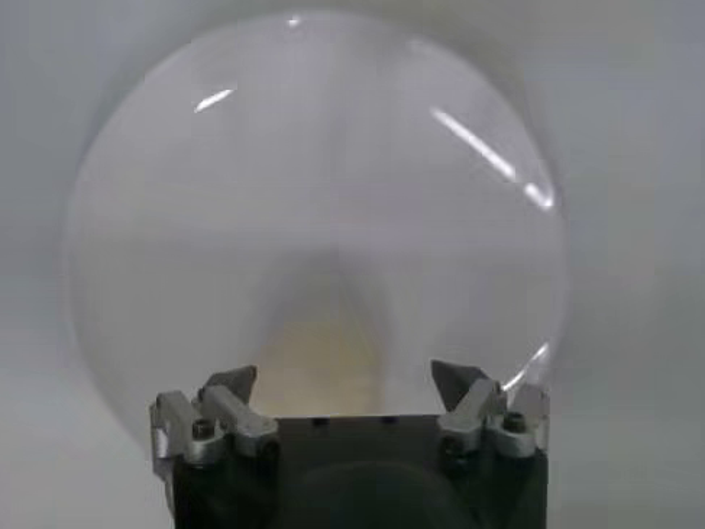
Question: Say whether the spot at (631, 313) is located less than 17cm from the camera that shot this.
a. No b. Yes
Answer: a

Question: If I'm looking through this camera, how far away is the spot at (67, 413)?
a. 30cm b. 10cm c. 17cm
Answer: a

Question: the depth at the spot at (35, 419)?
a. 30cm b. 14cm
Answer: a

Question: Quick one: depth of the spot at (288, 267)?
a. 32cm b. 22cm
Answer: a

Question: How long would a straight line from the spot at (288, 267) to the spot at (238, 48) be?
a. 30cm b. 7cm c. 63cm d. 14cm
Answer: d

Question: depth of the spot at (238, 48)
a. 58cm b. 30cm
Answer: b

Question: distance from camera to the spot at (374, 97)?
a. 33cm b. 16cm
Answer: a

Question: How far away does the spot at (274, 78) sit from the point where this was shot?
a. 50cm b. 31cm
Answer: b

